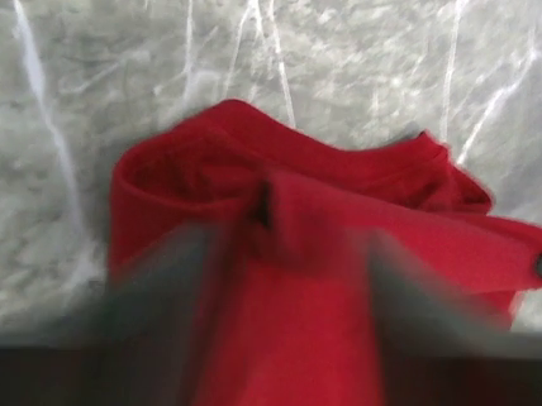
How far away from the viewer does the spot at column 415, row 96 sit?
~304 mm

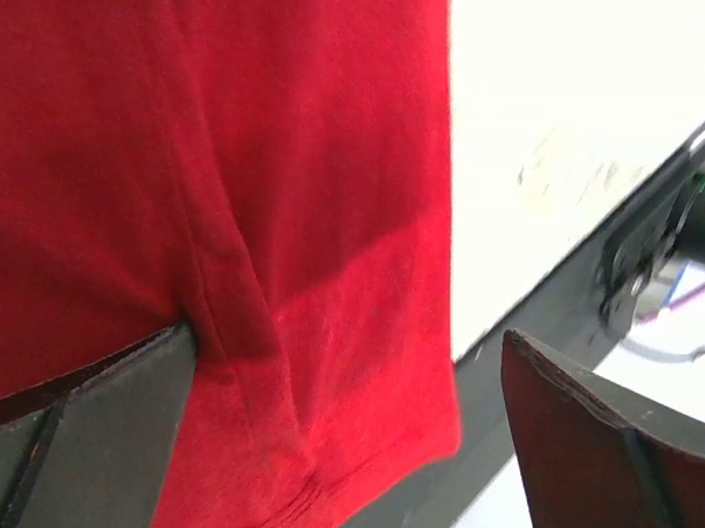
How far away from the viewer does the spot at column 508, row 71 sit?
~211 mm

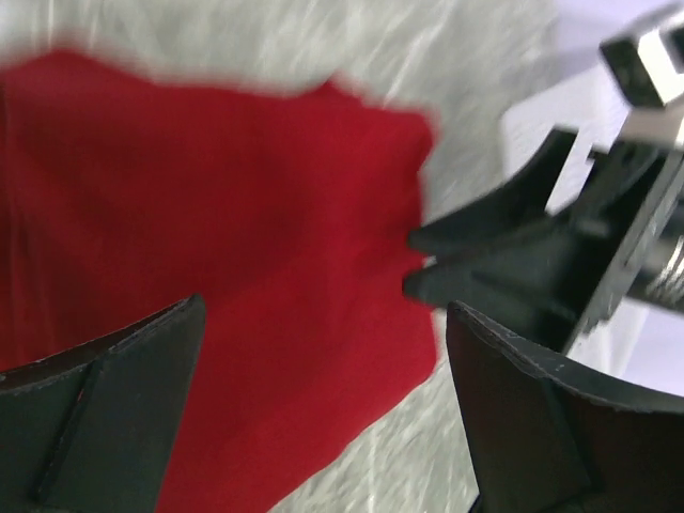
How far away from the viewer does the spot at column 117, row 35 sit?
~177 mm

